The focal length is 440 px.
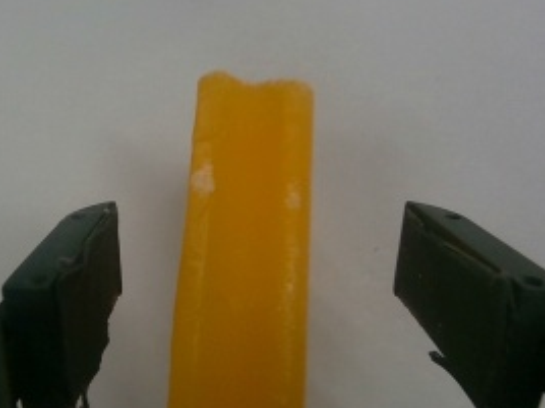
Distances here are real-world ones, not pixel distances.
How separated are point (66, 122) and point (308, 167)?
0.369 feet

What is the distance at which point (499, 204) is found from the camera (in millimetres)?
178

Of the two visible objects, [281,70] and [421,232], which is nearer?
[421,232]

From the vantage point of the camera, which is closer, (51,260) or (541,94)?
(51,260)

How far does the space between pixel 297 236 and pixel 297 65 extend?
0.344 ft

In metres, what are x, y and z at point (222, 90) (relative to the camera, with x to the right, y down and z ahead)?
(-0.012, -0.027, 0.105)

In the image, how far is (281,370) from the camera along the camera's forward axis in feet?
0.309

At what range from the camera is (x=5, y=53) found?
17.2 centimetres

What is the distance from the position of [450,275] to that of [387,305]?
0.274ft

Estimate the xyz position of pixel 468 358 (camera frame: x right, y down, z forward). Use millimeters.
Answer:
(33, 26, 78)

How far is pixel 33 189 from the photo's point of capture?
0.160 m

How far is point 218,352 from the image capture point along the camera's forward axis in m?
0.093

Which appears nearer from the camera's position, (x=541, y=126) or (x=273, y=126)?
(x=273, y=126)

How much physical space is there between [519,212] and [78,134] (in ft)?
0.565

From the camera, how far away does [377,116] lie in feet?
0.596

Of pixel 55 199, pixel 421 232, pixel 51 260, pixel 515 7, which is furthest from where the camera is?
pixel 515 7

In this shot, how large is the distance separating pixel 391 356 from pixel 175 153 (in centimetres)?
10.8

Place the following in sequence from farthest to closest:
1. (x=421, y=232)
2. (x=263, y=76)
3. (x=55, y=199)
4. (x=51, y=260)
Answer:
(x=263, y=76)
(x=55, y=199)
(x=421, y=232)
(x=51, y=260)

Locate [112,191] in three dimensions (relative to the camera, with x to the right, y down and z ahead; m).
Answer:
(-0.061, -0.005, 0.163)

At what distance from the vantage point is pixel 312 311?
0.524 feet

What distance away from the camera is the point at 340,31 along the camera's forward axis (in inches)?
7.47

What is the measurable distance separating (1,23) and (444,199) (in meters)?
0.195

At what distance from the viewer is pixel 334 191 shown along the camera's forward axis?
172mm
